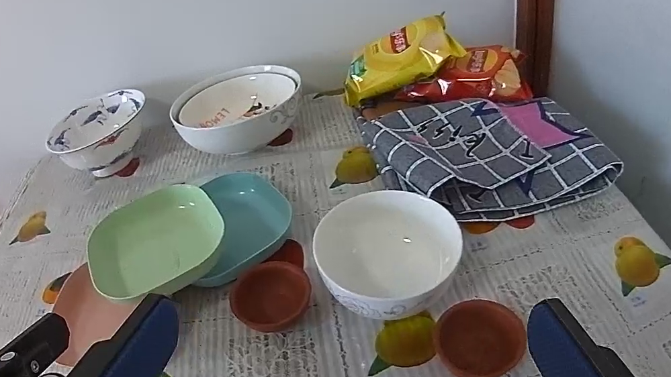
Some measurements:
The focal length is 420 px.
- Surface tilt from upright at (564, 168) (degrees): 67
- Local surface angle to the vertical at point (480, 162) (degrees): 85
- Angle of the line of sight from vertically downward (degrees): 51
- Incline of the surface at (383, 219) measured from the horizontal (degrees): 44
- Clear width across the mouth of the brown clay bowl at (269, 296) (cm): 6
